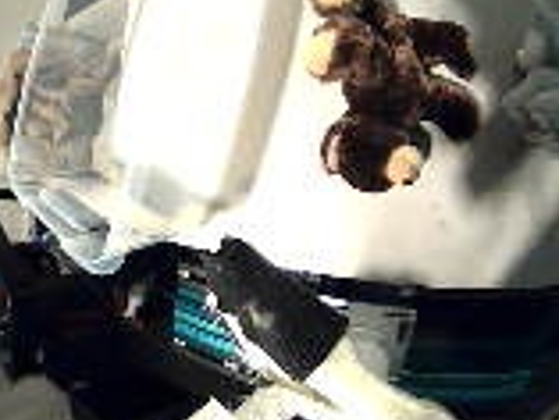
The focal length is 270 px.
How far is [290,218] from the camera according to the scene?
0.342m

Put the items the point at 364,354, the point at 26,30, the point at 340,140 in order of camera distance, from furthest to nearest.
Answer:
the point at 26,30 → the point at 364,354 → the point at 340,140

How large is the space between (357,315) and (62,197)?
419 millimetres

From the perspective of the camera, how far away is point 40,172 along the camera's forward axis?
31.4 centimetres

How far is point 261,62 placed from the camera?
326 millimetres

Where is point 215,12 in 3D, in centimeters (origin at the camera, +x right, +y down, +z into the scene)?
(-4.9, -18.7, 20.9)

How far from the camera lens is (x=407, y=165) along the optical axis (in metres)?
0.223

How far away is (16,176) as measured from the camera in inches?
10.70

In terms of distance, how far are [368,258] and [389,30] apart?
9.26 inches

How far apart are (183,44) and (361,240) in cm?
27.4

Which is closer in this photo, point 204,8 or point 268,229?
point 204,8

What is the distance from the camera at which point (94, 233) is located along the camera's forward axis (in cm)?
26.0

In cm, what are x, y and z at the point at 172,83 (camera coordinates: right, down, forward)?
(-8.0, -10.0, 18.5)

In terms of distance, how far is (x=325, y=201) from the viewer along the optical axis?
0.328 metres

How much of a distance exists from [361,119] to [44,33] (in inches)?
17.28

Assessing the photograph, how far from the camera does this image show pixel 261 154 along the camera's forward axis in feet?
1.127

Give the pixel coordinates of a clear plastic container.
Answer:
(154, 72)

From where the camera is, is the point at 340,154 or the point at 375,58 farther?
the point at 340,154
